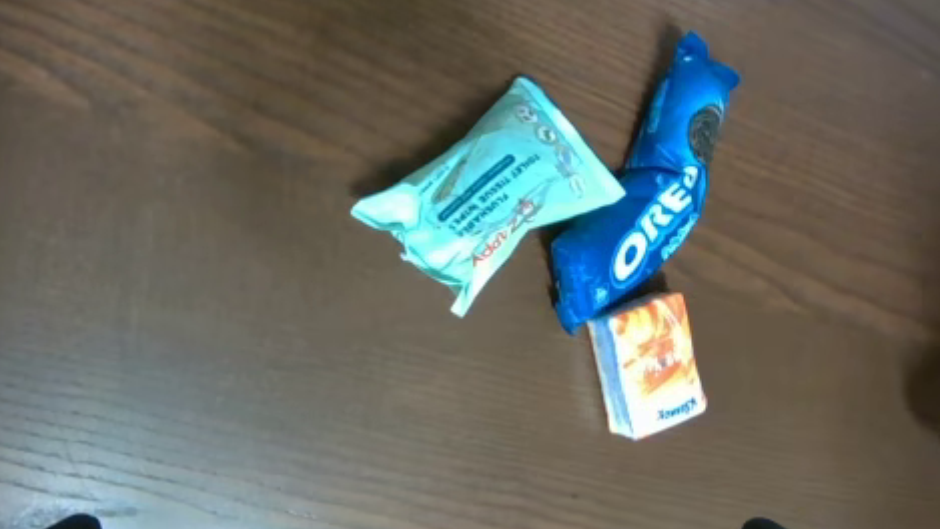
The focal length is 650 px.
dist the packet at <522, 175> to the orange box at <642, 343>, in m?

0.12 m

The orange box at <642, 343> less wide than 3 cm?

nope

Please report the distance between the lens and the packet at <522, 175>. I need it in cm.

32 cm

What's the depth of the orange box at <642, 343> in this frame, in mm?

361 mm

